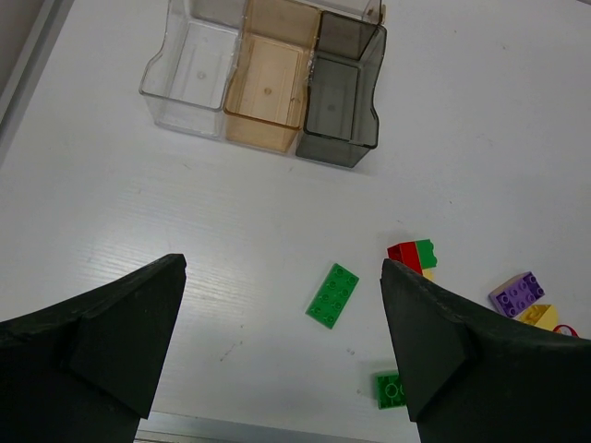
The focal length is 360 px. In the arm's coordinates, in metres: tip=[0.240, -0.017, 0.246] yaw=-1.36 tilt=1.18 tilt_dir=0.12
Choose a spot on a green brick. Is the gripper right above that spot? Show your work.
Green brick: at (331, 299)
Where the gripper would land: (241, 304)
Error right in the picture ≈ 0.094 m
Error up in the picture ≈ 0.006 m
Picture right, in the arm's axes = (cos(yaw), sin(yaw)) = (cos(-1.36), sin(-1.36)) = (0.209, -0.978)
Picture up, in the arm's axes = (-sin(yaw), cos(yaw)) = (0.978, 0.209)
Move = error right × picture right + error up × picture up = 0.094 × (0.209, -0.978) + 0.006 × (0.978, 0.209) = (0.026, -0.091) m
Goal = tip + move = (0.240, -0.017) + (0.026, -0.091) = (0.266, -0.108) m
Length of the move = √(0.026² + (-0.091)²) = 0.095 m
Lined up (within 0.02 m)? 0.095 ≥ 0.02, so no
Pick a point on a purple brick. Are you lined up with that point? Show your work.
Purple brick: at (522, 291)
Where the gripper would land: (241, 304)
Error right in the picture ≈ 0.325 m
Error up in the picture ≈ 0.018 m
Picture right, in the arm's axes = (cos(yaw), sin(yaw)) = (cos(-1.36), sin(-1.36)) = (0.209, -0.978)
Picture up, in the arm's axes = (-sin(yaw), cos(yaw)) = (0.978, 0.209)
Move = error right × picture right + error up × picture up = 0.325 × (0.209, -0.978) + 0.018 × (0.978, 0.209) = (0.086, -0.314) m
Goal = tip + move = (0.240, -0.017) + (0.086, -0.314) = (0.326, -0.331) m
Length of the move = √(0.086² + (-0.314)²) = 0.326 m
Lined up (within 0.02 m)? 0.326 ≥ 0.02, so no
